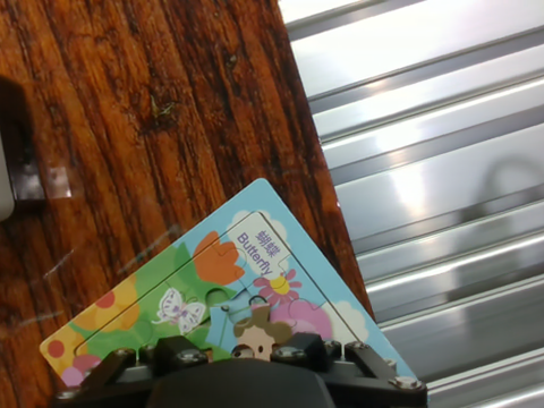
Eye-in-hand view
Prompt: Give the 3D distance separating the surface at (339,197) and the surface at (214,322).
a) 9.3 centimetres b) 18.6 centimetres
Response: a)

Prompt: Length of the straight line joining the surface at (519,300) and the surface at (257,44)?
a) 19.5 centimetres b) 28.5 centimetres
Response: a)

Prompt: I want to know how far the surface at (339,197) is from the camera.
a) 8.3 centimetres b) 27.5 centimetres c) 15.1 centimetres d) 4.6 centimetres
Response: b)

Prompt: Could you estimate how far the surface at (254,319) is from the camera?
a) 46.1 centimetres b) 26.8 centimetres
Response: b)

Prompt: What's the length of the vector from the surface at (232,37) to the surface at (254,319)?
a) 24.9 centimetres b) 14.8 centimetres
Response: b)

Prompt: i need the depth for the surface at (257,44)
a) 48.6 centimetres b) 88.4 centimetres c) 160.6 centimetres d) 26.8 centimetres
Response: d)

